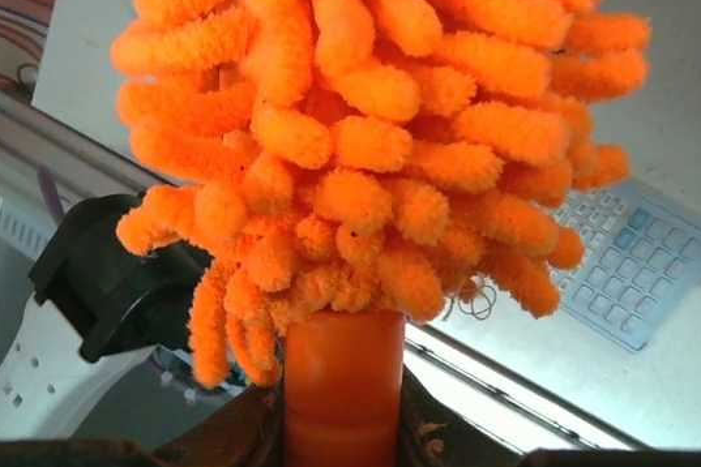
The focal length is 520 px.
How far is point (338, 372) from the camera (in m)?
0.103
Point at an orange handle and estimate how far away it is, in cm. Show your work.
Location: (342, 356)
Edges: (285, 461), (394, 461)
Span in pixels = 394 - 285 = 109 px
Actual span: about 2.3 cm
Depth = focal length * actual span / span in pixels = 520 * 2.3 / 109 = 11.0 cm
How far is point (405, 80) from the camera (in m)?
0.082
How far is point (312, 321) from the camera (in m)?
0.102
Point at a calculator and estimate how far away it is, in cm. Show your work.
Location: (650, 249)
Edges: (554, 214), (683, 296)
Span in pixels = sqrt((683 - 554)^2 + (296 - 214)^2) = 153 px
Actual span: about 8.6 cm
Depth = focal length * actual span / span in pixels = 520 * 8.6 / 153 = 29.2 cm
